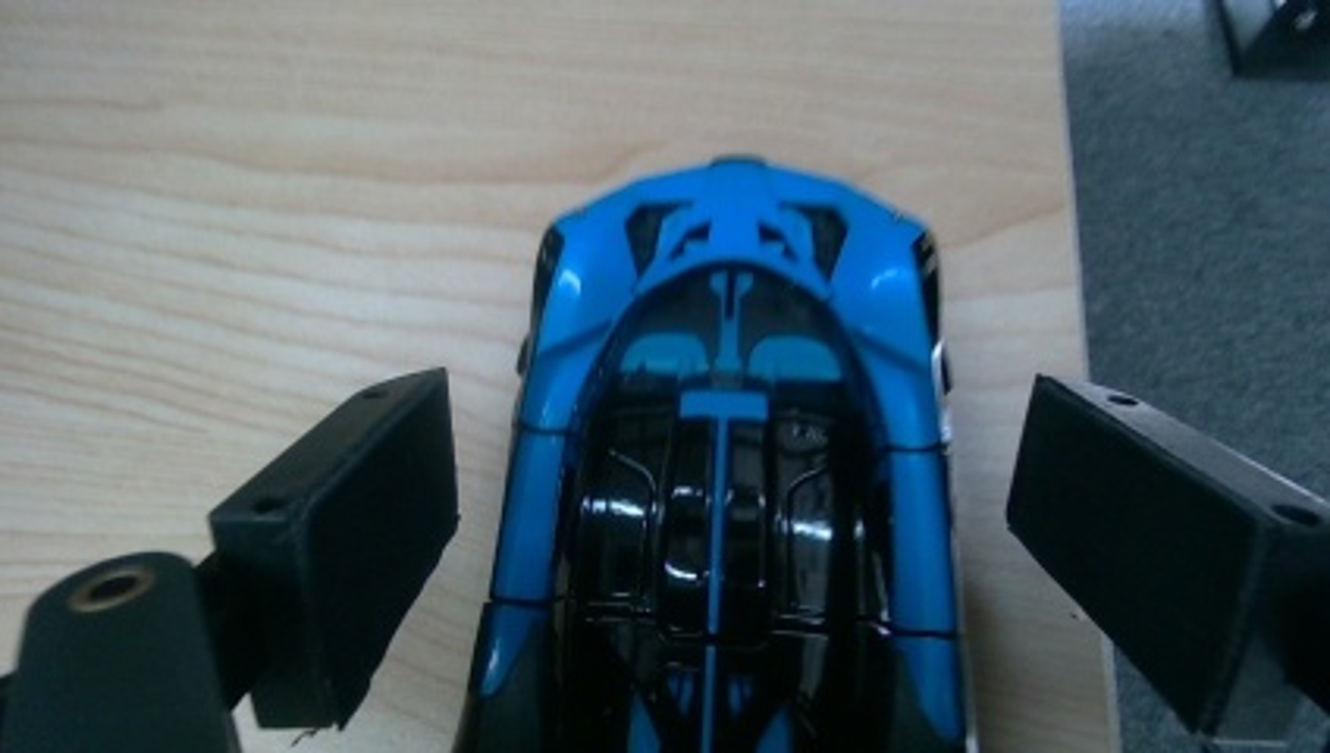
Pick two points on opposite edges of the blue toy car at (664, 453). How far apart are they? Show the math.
True size ≈ 5.3 cm
Opposite edges: (511, 452), (944, 455)
Size in pixels = √((944 - 511)² + (455 - 452)²) = 433 px
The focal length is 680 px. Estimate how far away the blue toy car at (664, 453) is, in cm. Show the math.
Depth = focal length × true size / size in pixels = 680 × 5.3 / 433 = 8.3 cm
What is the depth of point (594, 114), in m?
0.164
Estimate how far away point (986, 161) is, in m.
0.147
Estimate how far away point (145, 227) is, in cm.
16.1
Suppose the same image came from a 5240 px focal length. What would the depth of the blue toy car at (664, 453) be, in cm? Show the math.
Depth = focal length × true size / size in pixels = 5240 × 5.3 / 433 = 64.1 cm
